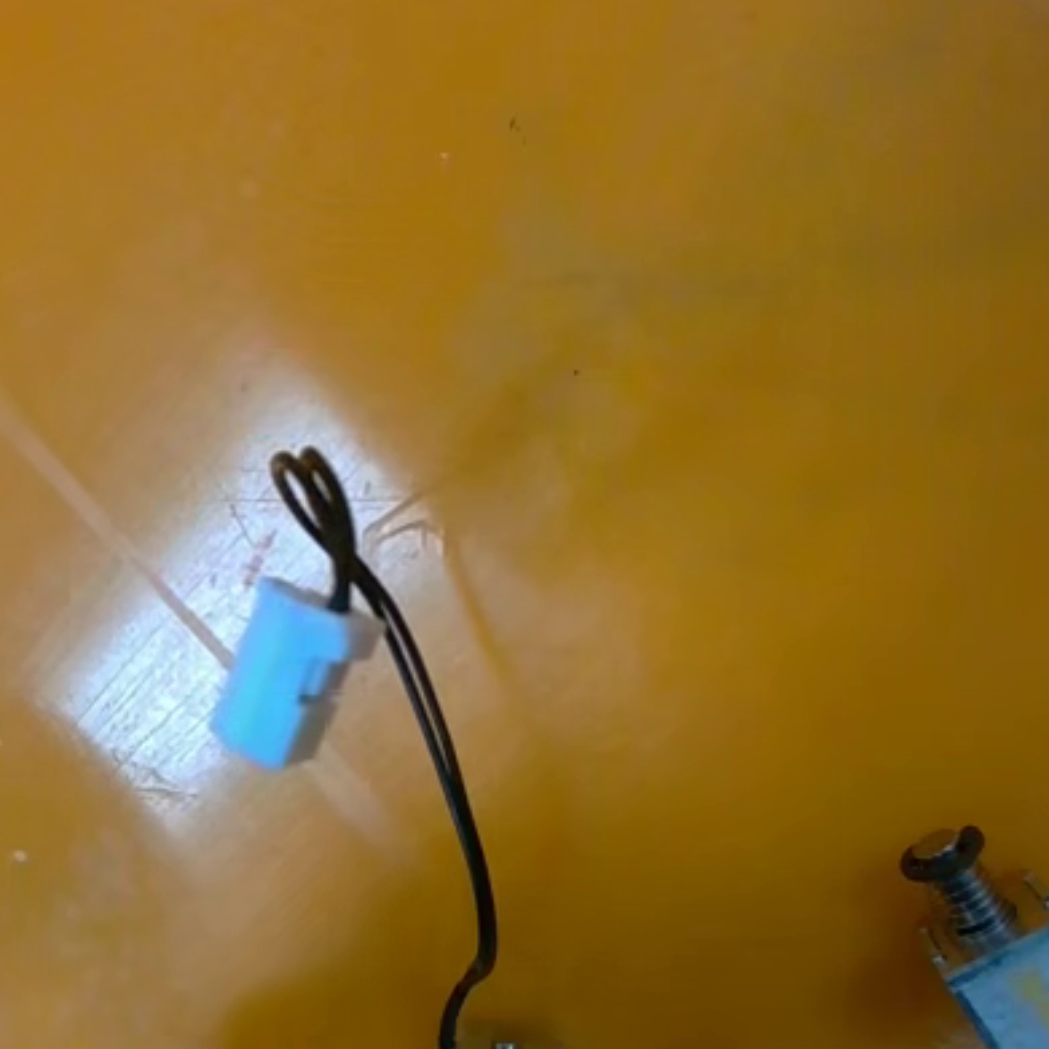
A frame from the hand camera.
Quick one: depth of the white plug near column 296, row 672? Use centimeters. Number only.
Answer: 9.9
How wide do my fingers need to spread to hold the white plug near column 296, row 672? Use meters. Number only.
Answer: 0.010
